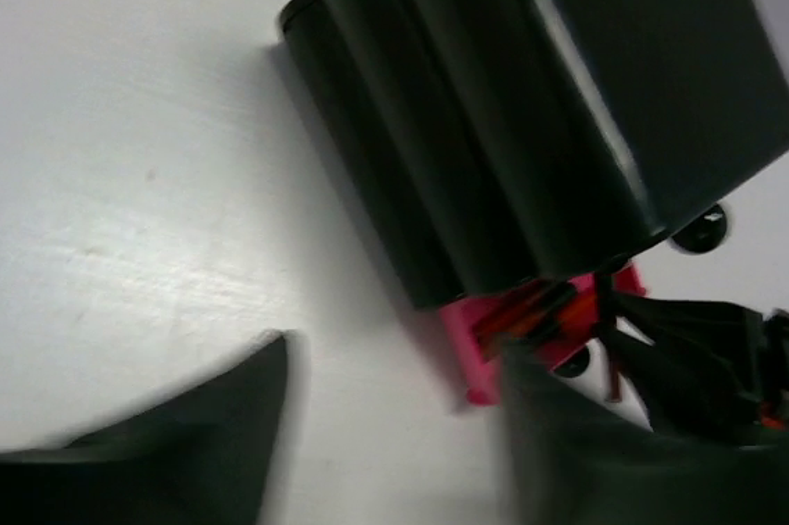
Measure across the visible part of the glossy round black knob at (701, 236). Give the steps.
Real span ≈ 2.5 cm
Edges: (683, 250), (726, 218)
Span in the image = sqrt((726 - 683)^2 + (250 - 218)^2) = 54 px
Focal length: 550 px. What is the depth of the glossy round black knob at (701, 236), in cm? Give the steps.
Distance from the camera = focal length * real span / span in the image = 550 * 2.5 / 54 = 25.5 cm
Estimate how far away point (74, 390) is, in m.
0.262
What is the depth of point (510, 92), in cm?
21.4
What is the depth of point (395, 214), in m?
0.312
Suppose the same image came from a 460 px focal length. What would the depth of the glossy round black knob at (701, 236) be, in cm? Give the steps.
Distance from the camera = focal length * real span / span in the image = 460 * 2.5 / 54 = 21.3 cm
